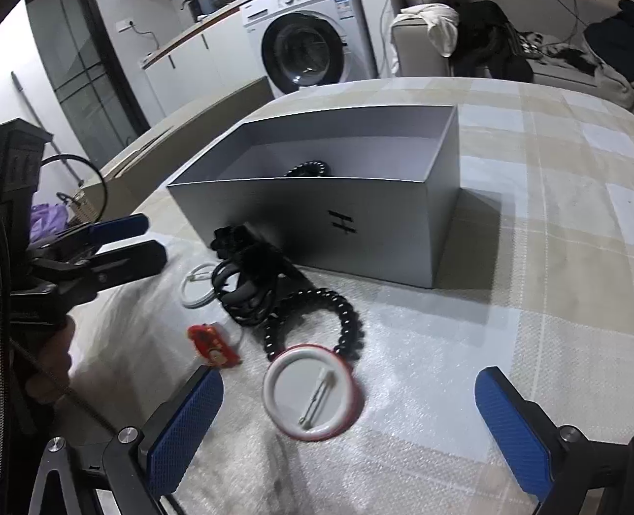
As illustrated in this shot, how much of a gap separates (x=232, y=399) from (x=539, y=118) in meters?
0.40

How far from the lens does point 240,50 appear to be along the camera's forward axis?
55.90 inches

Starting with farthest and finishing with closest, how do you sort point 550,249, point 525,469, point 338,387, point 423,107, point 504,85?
point 504,85 > point 423,107 > point 550,249 > point 338,387 > point 525,469

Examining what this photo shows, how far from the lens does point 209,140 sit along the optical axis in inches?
21.84

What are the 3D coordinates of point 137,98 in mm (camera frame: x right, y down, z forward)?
(-1450, -1266, 1849)

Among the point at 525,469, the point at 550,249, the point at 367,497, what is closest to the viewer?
the point at 525,469

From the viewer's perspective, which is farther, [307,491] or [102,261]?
[102,261]

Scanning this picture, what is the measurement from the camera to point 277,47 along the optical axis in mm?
1259

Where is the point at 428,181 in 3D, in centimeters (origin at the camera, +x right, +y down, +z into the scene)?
(4.3, -3.1, 11.1)

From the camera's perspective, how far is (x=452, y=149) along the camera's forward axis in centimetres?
15.7

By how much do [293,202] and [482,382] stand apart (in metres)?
0.12

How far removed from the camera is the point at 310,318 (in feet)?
0.53

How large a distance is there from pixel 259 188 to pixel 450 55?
3.468ft

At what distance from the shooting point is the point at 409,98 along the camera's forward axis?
0.37 m

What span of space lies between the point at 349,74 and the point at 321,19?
0.31 meters

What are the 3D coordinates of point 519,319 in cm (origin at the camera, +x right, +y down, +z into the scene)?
(9.7, 2.9, 12.0)

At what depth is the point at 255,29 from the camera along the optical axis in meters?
1.20

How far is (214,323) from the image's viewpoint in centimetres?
18.2

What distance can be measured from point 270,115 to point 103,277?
1.470 ft

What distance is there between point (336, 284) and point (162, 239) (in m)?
0.21

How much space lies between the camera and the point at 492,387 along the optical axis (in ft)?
0.28

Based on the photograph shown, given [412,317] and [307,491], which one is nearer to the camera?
[307,491]

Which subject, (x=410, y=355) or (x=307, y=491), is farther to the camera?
(x=410, y=355)
